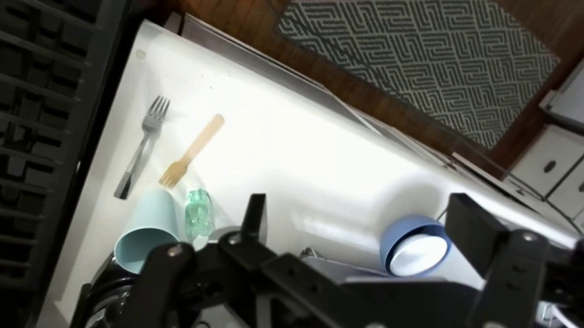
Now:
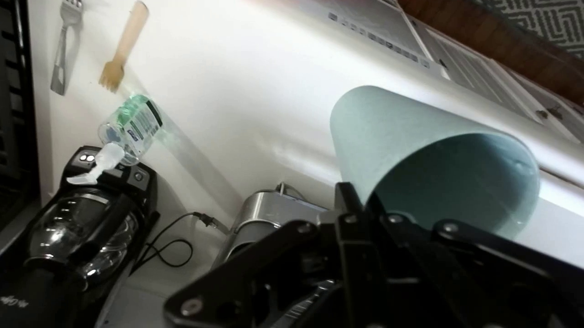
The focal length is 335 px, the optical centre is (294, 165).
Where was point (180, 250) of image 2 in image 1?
out of view
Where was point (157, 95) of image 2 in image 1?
[212, 186]
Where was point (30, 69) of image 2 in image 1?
[85, 175]
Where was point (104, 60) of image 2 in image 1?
[170, 161]
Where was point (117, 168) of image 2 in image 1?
hidden
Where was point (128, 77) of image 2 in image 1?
[189, 173]
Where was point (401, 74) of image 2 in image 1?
[399, 154]
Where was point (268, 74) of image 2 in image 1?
[310, 162]
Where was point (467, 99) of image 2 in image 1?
[436, 167]
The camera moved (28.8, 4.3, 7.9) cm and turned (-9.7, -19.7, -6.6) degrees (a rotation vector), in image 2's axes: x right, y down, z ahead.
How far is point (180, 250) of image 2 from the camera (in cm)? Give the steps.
Same point in image 1: out of view, so can't triangulate
Estimated depth ≈ 78.1 cm
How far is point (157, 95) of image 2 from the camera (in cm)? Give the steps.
Same point in image 1: (212, 186)
Lens distortion: small
Without the rotation = (212, 186) rotated by (9.7, 19.7, 6.6) degrees = (330, 126)
Parallax in x = 330 − 157 = 173 px
Pixels from centre = 330 − 294 = 36 px
Depth = (focal length × move right − pixels from centre × move ahead) / parallax = (335 × 28.8 − 36 × 7.9) / 173 = (9648 − 284.4) / 173 = 9363.6 / 173 = 54.1 cm
